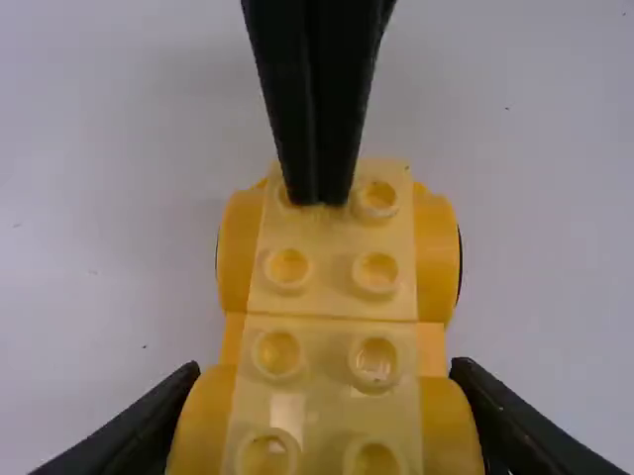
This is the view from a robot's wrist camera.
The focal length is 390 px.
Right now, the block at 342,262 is 0.037 m from the gripper tips.
